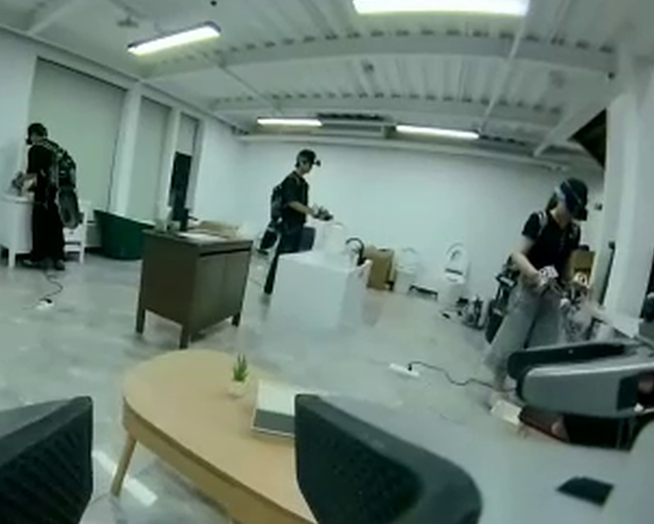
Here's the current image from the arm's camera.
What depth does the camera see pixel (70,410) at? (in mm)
63 mm
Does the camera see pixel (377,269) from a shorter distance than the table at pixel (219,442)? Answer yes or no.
no
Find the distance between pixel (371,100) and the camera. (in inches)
183.0 in
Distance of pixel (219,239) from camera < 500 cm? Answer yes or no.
yes
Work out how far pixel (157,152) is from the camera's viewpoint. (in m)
4.585 m
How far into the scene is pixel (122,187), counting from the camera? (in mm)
3943 mm
